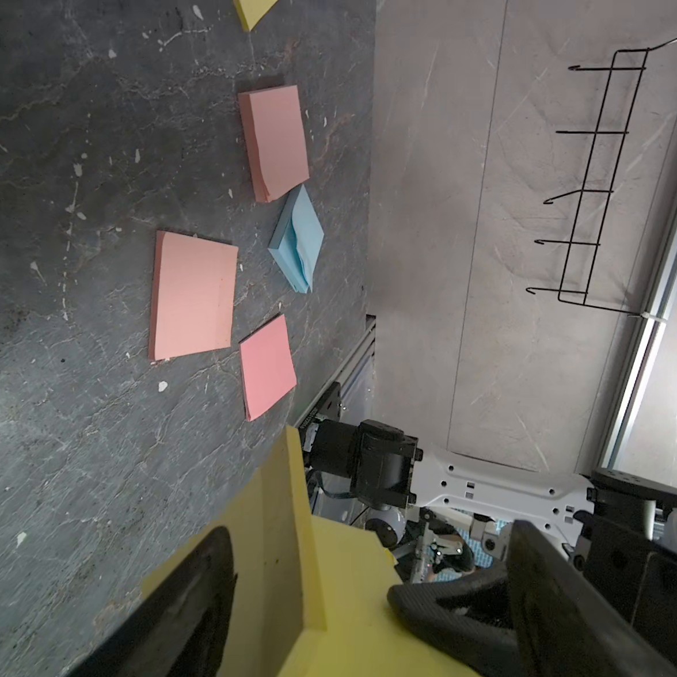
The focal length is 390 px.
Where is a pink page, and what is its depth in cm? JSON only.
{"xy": [194, 265], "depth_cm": 26.1}
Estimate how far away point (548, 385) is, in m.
0.718
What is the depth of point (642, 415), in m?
0.682
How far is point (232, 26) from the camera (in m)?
0.271
